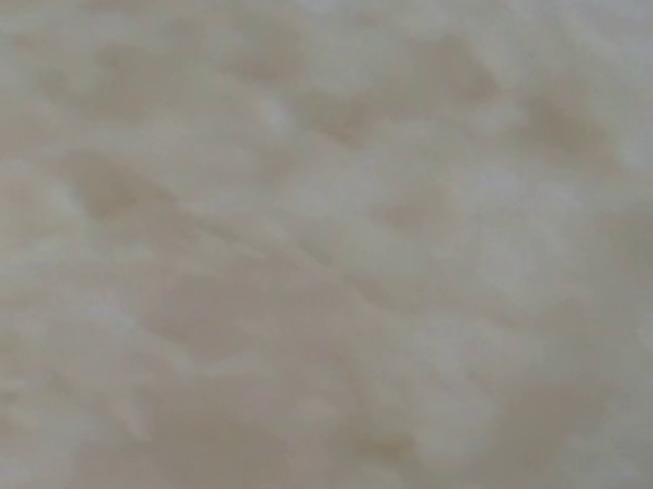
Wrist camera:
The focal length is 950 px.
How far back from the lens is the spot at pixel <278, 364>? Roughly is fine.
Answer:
31 centimetres
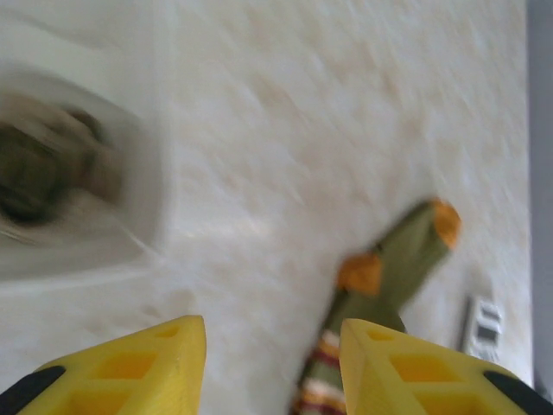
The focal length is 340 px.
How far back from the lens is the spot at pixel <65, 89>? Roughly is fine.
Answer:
22 centimetres
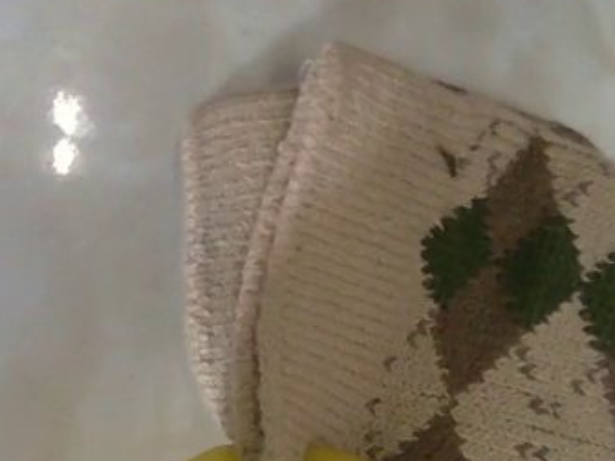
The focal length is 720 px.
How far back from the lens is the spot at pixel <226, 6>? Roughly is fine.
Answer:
10 centimetres
